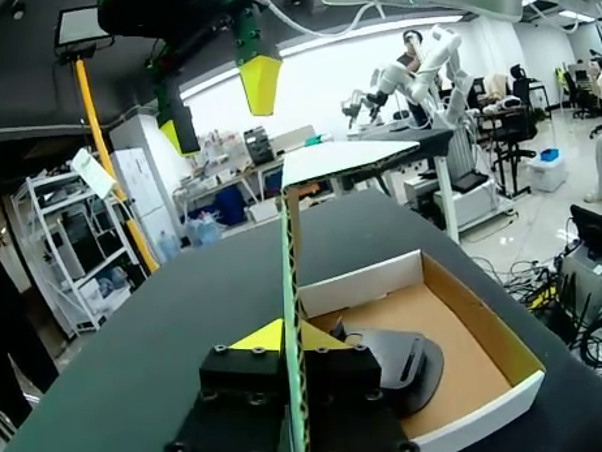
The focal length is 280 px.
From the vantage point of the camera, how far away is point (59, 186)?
89.46 inches

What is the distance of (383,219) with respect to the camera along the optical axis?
1.594ft

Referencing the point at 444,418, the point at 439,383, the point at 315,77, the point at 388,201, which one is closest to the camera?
the point at 444,418

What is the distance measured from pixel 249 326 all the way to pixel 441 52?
1.49 meters

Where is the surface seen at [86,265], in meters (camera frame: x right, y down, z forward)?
(-2.381, 0.451, 2.369)

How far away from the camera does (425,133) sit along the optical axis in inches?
55.32

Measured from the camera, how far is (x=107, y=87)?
341.2cm

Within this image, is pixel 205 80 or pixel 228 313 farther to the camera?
pixel 205 80

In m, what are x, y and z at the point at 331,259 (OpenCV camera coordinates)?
(0.046, 0.051, 0.414)

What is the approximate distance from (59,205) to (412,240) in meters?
3.30

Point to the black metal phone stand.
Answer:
[396,364]

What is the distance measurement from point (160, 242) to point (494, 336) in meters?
4.25

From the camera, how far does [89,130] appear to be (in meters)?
3.50

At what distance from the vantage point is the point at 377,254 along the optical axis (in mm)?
377

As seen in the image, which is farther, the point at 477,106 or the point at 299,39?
the point at 299,39

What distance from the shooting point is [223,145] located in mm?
4739

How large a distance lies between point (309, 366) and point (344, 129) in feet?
15.86

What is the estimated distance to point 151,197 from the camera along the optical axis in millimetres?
3981
